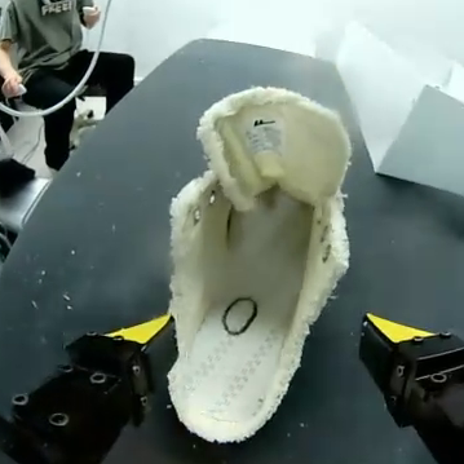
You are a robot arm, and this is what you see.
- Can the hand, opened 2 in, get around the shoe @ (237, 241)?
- Nope
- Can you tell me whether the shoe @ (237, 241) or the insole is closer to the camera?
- The insole
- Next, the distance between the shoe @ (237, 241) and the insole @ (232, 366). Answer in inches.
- About 3.7 in
